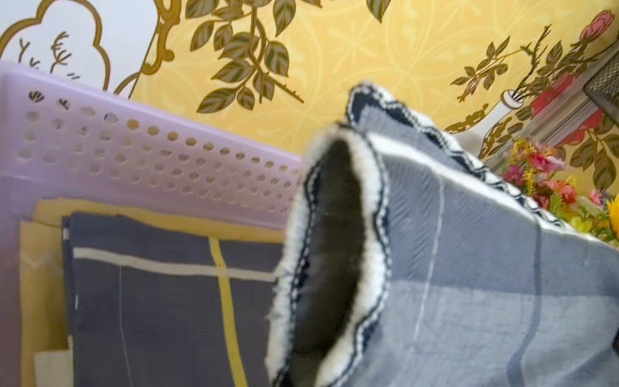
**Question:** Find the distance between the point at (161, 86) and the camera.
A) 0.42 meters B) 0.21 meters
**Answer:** A

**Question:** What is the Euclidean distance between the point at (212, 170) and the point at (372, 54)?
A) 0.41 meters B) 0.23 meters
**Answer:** B

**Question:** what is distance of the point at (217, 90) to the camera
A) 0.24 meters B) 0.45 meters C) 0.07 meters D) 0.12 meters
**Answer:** B

